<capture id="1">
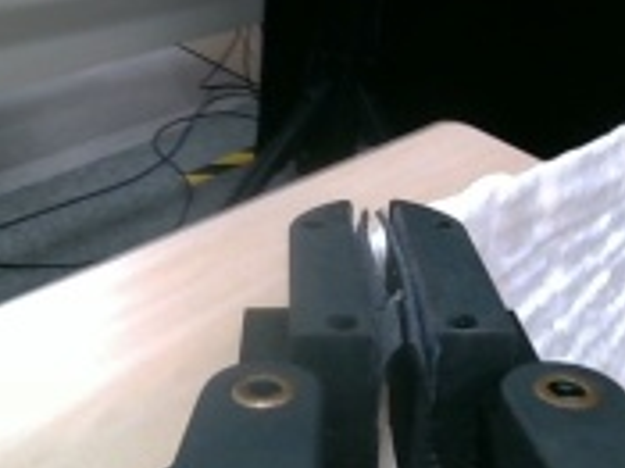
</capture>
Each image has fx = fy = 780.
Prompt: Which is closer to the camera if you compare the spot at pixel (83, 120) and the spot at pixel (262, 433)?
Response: the spot at pixel (262, 433)

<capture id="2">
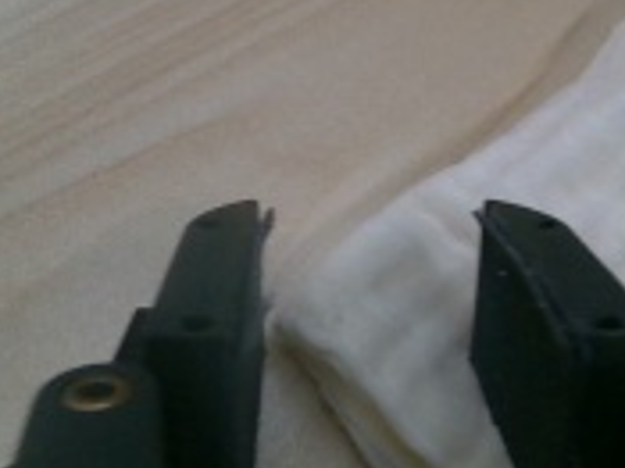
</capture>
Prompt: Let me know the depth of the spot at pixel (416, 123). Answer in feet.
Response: 0.4 feet

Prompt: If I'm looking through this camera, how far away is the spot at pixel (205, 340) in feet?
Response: 0.2 feet

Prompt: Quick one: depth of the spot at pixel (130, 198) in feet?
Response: 0.4 feet

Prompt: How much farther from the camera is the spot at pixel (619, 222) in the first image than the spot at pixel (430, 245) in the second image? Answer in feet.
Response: 0.4 feet

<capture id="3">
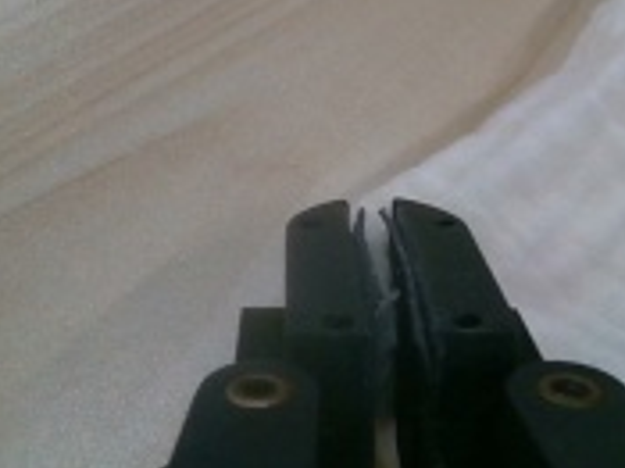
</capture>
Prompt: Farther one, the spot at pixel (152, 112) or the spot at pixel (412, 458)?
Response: the spot at pixel (152, 112)

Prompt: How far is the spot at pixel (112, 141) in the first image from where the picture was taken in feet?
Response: 6.0 feet

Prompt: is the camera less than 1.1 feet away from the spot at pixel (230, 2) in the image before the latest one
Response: yep

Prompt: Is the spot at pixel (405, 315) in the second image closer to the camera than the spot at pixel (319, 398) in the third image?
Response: nope

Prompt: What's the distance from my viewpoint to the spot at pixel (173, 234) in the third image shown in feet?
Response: 0.4 feet

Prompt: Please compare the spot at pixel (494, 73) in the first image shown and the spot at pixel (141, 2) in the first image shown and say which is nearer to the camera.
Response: the spot at pixel (494, 73) in the first image shown

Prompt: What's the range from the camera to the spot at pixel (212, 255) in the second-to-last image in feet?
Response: 0.3 feet

